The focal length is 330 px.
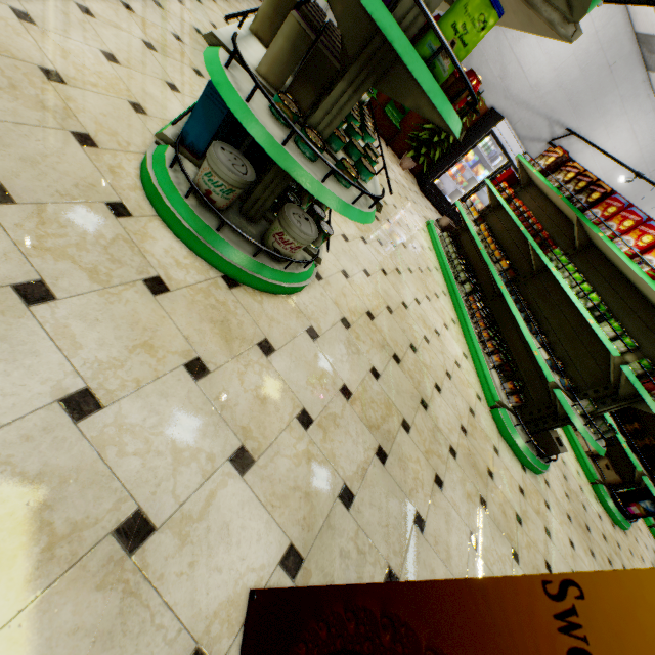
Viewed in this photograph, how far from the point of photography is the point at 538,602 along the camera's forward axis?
2.35ft

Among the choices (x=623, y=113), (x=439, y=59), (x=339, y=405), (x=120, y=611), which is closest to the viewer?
(x=120, y=611)

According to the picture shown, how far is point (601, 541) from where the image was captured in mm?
4289

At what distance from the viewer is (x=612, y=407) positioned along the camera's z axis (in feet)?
11.4

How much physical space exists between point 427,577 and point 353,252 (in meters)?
2.69

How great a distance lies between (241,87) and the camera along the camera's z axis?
1.47 meters

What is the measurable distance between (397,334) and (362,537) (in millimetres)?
1858

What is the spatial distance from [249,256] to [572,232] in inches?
203

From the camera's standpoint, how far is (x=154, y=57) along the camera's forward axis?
2.55 meters

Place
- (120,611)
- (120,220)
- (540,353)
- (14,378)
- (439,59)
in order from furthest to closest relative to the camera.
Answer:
(540,353)
(120,220)
(439,59)
(14,378)
(120,611)

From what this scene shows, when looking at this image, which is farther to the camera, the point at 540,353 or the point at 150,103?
the point at 540,353

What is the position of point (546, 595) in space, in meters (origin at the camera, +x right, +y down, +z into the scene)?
(0.48, 0.58, 0.71)

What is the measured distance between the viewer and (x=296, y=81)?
5.75 feet

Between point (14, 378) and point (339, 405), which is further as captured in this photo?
point (339, 405)

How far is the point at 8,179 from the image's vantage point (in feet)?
4.25

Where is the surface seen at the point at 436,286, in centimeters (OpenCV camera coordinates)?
(166, -63, 499)

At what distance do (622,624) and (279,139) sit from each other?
6.01 feet

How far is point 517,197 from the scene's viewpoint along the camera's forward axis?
608 cm

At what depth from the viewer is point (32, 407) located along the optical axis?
1.00 meters

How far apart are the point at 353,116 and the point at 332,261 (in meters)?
1.16

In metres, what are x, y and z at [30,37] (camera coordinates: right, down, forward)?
(-1.59, -1.56, 1.76)

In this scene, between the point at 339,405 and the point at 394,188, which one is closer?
the point at 339,405

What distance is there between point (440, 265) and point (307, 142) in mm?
4839
